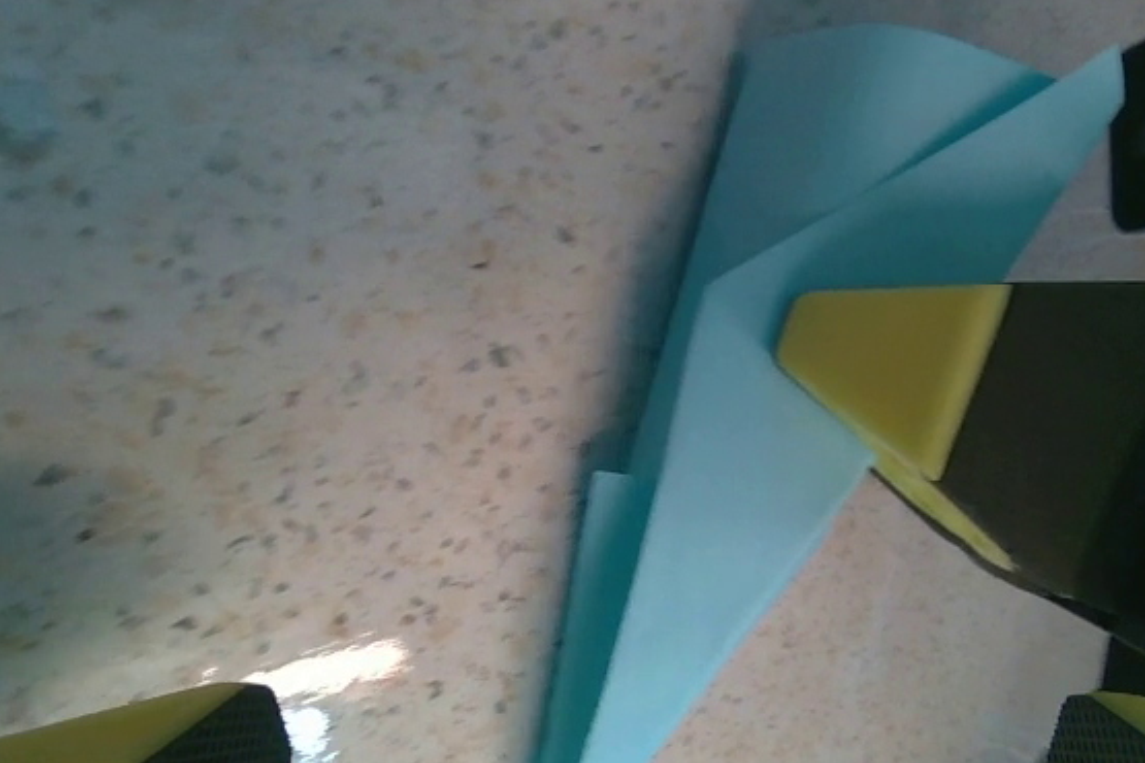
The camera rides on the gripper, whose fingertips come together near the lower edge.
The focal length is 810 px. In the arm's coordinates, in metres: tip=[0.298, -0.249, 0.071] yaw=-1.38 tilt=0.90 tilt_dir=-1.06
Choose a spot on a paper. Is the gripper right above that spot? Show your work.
Paper: pixel (896, 155)
Where the gripper would land: (382, 584)
Gap right in the picture ≈ 0.096 m
Gap up in the picture ≈ 0.072 m
Picture right, in the arm's axes = (cos(yaw), sin(yaw)) = (cos(-1.38), sin(-1.38)) = (0.190, -0.982)
Picture up, in the arm's axes = (-sin(yaw), cos(yaw)) = (0.982, 0.190)
Move = gap right · picture right + gap up · picture up = 0.096 · (0.190, -0.982) + 0.072 · (0.982, 0.190) = (0.089, -0.081) m
Target = tip + move = (0.298, -0.249) + (0.089, -0.081) = (0.387, -0.330) m
Length of the move = √(0.089² + (-0.081)²) = 0.120 m
Lined up (within 0.02 m)? 0.120 ≥ 0.02, so no
